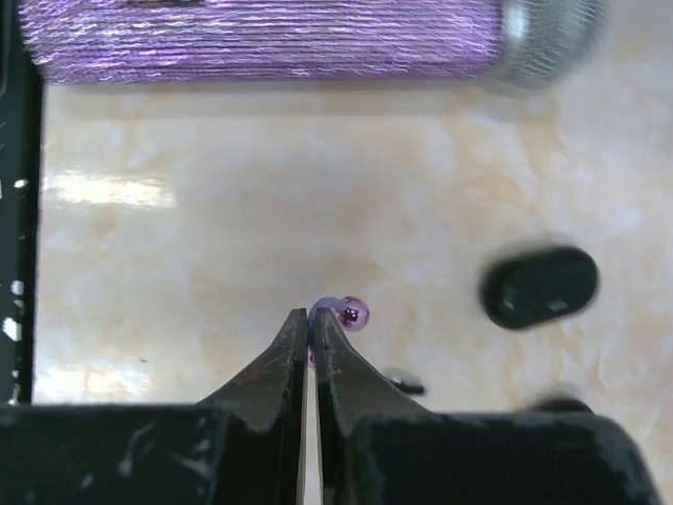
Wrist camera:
Q1. Camera distance of the surface at [224, 281]?
A1. Approximately 21.9 cm.

Q2. How far is the surface at [140, 226] from where the picture was taken?
A2. It's 20.8 cm away.

Q3. Please compute the straight-line distance between the surface at [176, 109] and the surface at [153, 172].
A3. Around 3.0 cm, point to point.

Q4. Could you estimate how much farther the surface at [108, 240] is from the camera than the surface at [186, 28]?
A4. It's 3.3 cm deeper.

Q5. Which one's further back, the surface at [153, 172] or the surface at [263, 429]?
A5. Farther: the surface at [153, 172]

